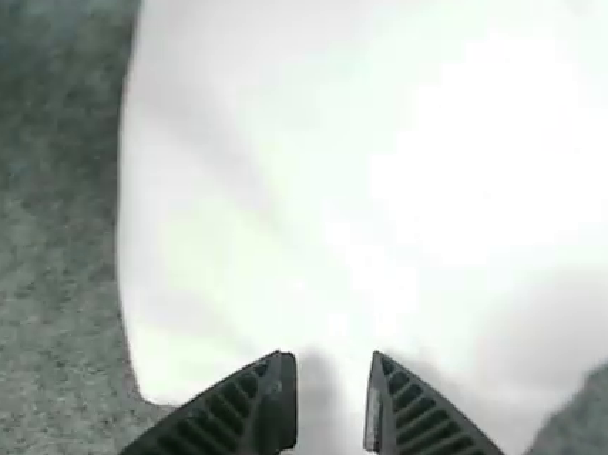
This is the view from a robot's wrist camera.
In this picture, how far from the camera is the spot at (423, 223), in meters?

About 0.167 meters from the camera.

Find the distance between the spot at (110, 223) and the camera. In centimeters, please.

It's 16.7 centimeters away.

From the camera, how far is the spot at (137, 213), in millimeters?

Estimated at 168 millimeters.

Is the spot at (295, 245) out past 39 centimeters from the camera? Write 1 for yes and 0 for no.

0

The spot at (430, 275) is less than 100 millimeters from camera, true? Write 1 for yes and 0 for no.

0

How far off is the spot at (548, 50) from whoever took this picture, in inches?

Its depth is about 6.8 inches.

